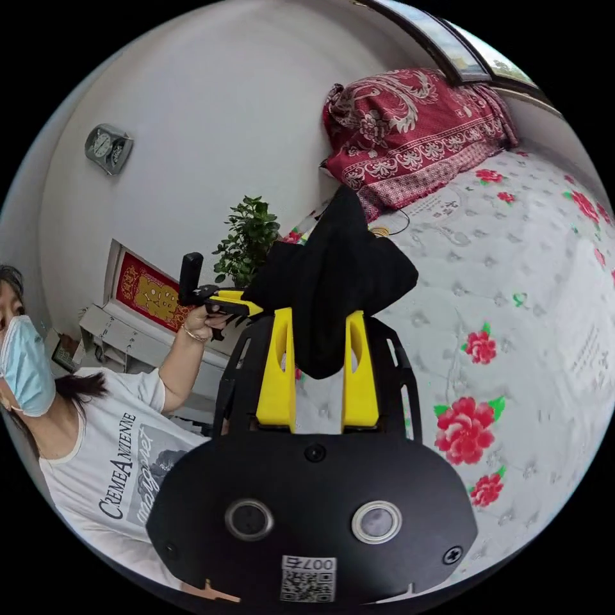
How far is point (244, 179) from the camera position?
2.421 feet

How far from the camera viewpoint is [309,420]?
0.381 m

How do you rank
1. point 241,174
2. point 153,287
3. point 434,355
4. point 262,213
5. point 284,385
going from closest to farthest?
1. point 284,385
2. point 434,355
3. point 262,213
4. point 241,174
5. point 153,287

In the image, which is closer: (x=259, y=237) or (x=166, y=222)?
(x=259, y=237)

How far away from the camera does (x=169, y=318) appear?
4.389 feet

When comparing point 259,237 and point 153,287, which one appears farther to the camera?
point 153,287

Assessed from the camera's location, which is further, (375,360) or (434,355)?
(434,355)

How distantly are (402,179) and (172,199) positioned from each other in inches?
43.23

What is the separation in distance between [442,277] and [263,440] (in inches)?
17.85

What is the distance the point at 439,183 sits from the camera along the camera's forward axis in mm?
439

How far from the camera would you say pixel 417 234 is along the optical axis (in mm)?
436

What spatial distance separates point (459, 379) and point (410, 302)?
0.643ft

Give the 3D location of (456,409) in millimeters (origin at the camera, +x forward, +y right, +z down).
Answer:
(213, 252, 158)

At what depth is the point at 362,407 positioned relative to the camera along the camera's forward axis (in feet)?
0.202

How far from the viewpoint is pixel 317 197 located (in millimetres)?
879

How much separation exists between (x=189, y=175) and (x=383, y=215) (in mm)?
953

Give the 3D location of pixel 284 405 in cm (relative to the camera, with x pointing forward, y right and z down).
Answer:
(6.3, -0.8, 3.5)

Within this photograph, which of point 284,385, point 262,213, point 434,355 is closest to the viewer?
point 284,385

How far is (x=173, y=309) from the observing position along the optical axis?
4.268 feet

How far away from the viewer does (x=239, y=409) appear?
62 mm

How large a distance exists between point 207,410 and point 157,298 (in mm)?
1458

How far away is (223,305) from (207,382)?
174.2 cm

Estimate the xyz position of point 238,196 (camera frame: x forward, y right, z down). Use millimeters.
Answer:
(793, -357, -626)
